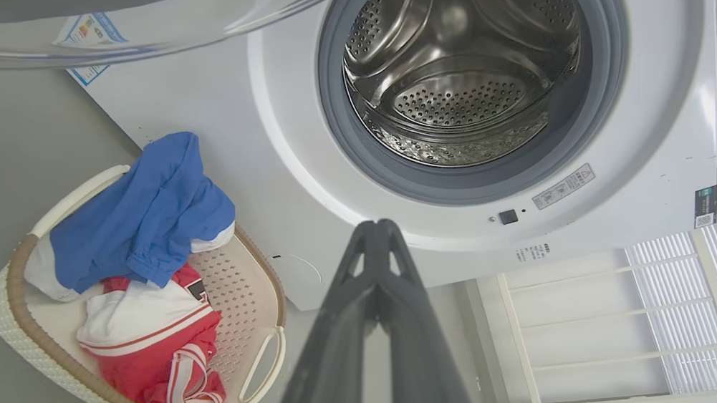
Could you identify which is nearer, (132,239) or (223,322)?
(132,239)

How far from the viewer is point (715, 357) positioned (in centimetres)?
153.2

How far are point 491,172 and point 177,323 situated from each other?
0.46m

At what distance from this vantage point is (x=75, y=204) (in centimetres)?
33.4

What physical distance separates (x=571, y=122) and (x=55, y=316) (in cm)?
65.1

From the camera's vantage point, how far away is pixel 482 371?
69.65 inches

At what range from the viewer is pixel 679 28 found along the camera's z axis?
31.6cm

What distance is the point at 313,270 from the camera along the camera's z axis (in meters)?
0.65

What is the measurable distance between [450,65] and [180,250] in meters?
0.63

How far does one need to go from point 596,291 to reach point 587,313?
13.5 cm

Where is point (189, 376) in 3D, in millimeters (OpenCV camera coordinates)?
(-193, 201, 405)

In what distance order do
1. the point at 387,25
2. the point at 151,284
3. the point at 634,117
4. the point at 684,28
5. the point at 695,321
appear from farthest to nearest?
the point at 695,321, the point at 387,25, the point at 151,284, the point at 634,117, the point at 684,28

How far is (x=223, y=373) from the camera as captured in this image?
487mm

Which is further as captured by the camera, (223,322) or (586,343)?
(586,343)

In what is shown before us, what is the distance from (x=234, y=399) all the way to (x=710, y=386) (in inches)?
90.52

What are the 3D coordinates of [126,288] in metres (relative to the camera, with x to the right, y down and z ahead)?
(-0.287, 0.108, 0.446)

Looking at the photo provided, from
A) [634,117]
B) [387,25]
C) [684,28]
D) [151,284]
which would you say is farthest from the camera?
[387,25]

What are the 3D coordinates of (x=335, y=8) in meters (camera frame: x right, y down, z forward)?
(-0.025, -0.211, 0.390)

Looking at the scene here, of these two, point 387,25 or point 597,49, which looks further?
point 387,25

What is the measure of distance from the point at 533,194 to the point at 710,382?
206.1 centimetres

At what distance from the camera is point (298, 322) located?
76.2 centimetres

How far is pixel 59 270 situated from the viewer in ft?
1.26

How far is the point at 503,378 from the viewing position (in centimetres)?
206.2
